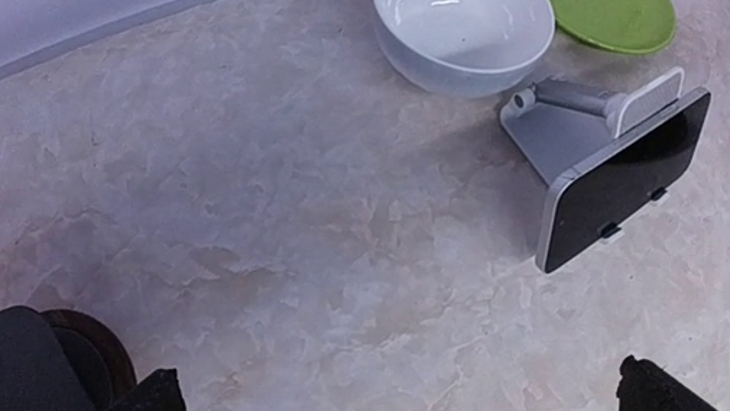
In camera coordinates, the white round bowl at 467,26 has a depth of 35.2 centimetres.
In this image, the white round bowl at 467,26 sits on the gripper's right.
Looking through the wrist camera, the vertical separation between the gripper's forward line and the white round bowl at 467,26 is 0.9 centimetres up.
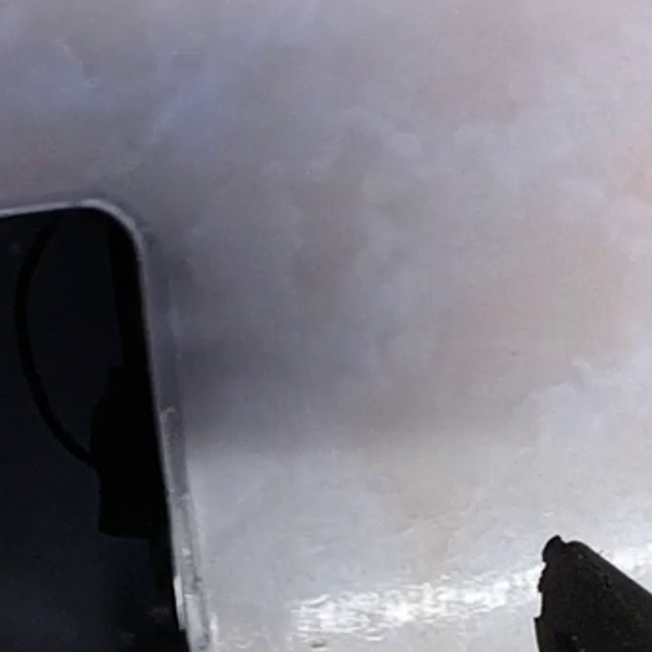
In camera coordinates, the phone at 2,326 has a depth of 13.9 centimetres.
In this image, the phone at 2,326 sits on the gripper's left.
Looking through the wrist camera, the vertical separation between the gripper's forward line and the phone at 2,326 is 1.3 centimetres up.
